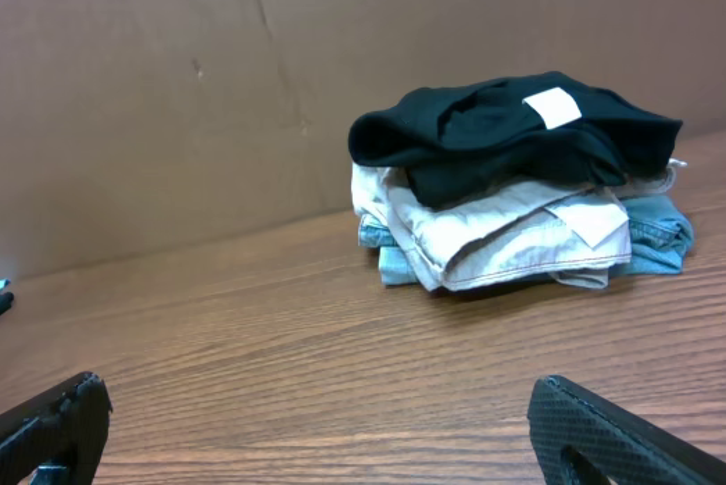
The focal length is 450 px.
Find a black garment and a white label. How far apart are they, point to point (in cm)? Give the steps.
Black garment: at (468, 138), depth ≈ 34.2 cm
White label: at (554, 104), depth ≈ 33.1 cm
Gap across the image ≈ 6.5 cm
Depth gap = 34.2 − 33.1 = 1.1 cm
Straight-line distance = √(gap across the image² + depth gap²) = √(6.5² + 1.1²) = 6.6 cm
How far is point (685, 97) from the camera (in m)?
0.531
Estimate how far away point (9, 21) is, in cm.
54.5
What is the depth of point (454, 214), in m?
0.365
